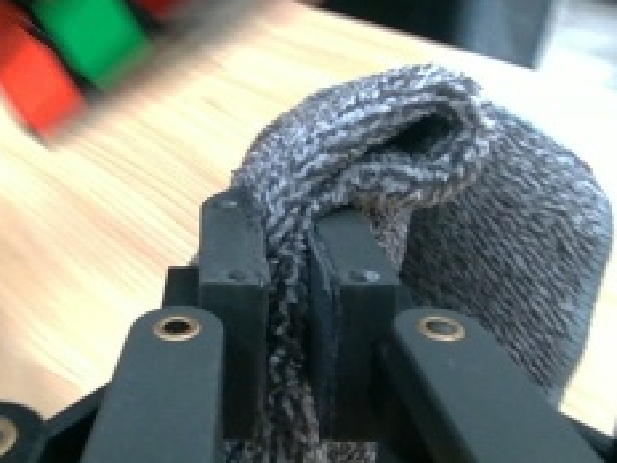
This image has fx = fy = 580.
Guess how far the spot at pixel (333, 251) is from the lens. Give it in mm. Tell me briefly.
The spot at pixel (333, 251) lies at roughly 82 mm from the camera.
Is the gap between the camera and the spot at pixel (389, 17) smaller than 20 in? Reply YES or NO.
NO.
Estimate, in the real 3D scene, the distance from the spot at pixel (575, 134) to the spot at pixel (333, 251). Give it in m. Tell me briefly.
Going straight from the spot at pixel (575, 134) to the spot at pixel (333, 251) covers 0.398 m.
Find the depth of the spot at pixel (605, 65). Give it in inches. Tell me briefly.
The distance from the camera to the spot at pixel (605, 65) is 90.8 in.
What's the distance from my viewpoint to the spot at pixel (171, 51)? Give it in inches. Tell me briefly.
Relative to the camera, the spot at pixel (171, 51) sits at a depth of 3.9 in.
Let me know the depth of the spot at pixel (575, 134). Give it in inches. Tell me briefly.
The depth of the spot at pixel (575, 134) is 16.9 in.
